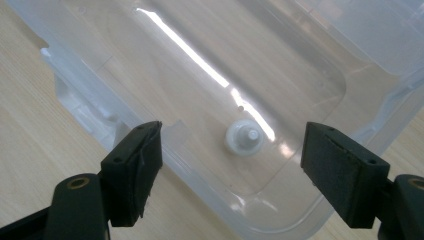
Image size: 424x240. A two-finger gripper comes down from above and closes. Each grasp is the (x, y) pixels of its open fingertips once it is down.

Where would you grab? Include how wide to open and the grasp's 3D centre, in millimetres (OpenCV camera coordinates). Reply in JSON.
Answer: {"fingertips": [[77, 105], [118, 68]], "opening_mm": 40, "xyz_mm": [-84, -24, 161]}

